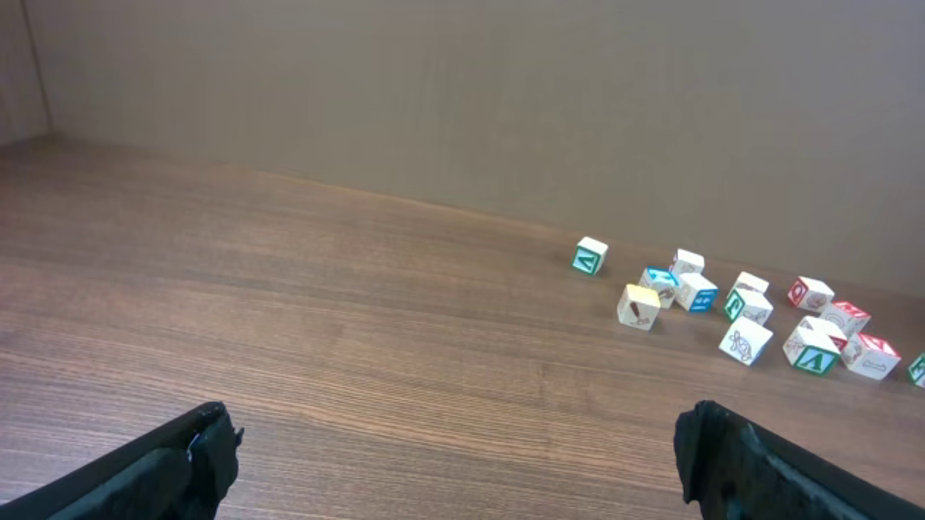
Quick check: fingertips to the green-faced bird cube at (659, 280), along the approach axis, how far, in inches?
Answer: About 14.1 in.
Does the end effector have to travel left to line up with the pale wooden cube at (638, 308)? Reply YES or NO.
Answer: NO.
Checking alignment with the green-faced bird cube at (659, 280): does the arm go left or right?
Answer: Right.
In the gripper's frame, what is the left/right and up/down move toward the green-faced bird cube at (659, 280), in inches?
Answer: Right 8.0 in / down 6.4 in.
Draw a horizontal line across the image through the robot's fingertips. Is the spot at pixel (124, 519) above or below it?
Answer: Below.
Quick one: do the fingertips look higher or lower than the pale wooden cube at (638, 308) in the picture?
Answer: Lower.
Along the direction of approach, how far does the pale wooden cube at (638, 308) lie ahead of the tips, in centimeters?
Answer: About 31.3 cm.
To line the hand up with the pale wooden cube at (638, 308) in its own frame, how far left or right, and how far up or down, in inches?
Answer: Right 6.6 in / down 6.6 in.
